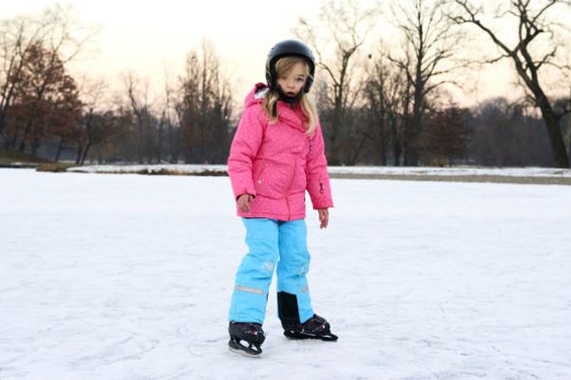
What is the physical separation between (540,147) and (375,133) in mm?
30777

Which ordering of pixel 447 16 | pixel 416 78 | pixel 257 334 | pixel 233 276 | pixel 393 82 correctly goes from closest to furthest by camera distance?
pixel 257 334, pixel 233 276, pixel 447 16, pixel 416 78, pixel 393 82

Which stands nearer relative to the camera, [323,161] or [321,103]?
[323,161]

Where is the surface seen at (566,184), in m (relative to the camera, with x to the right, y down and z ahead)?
(10.27, -0.20, 21.25)

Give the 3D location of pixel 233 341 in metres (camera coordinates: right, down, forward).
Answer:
(-0.26, 0.75, 2.89)

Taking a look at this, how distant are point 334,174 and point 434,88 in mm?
19050

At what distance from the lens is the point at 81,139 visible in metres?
48.9

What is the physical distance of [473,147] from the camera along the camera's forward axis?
69.2 metres

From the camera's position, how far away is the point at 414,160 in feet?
139

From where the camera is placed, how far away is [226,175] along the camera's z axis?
26.9 meters

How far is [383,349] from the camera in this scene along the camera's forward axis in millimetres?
2950

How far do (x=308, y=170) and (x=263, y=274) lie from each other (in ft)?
2.21

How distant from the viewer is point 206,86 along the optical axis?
52141mm

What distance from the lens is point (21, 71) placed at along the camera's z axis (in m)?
45.9

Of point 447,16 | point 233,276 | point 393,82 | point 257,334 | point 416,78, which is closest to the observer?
point 257,334

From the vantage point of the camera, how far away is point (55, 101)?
46290 mm

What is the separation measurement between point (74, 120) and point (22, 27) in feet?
28.6

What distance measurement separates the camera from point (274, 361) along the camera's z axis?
109 inches

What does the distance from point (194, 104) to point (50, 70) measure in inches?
479

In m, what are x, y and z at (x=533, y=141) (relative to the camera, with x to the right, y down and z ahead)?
(30.46, -6.01, 71.42)

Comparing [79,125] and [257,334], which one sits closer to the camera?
[257,334]

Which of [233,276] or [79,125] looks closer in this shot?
[233,276]

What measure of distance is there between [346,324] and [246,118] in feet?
4.50
